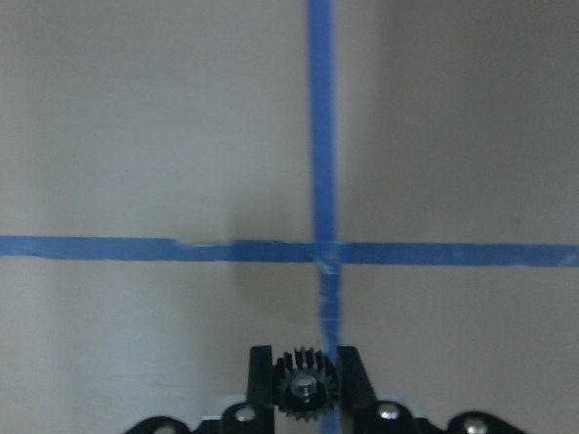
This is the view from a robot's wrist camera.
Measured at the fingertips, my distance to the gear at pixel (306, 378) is 2.5 cm.
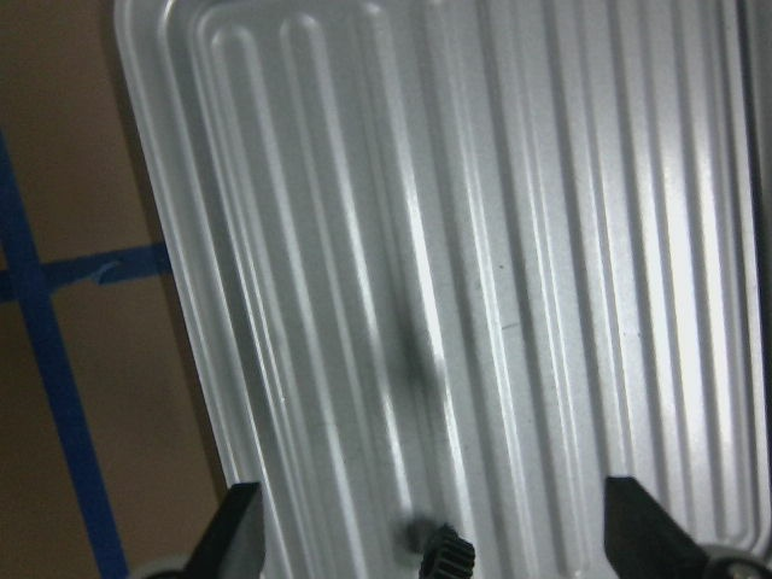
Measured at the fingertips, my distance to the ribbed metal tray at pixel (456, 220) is 8.3 cm.
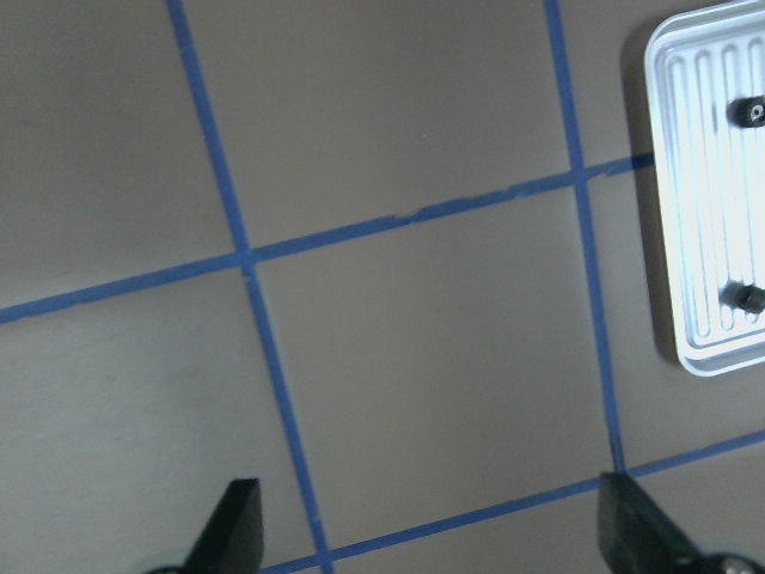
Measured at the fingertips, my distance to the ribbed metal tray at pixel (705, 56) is 37.0 cm.
